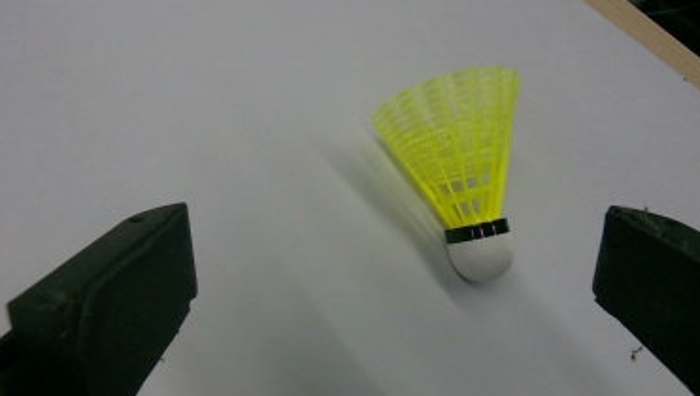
shuttlecock position in the image: (459, 165)
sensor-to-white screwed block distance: not in view
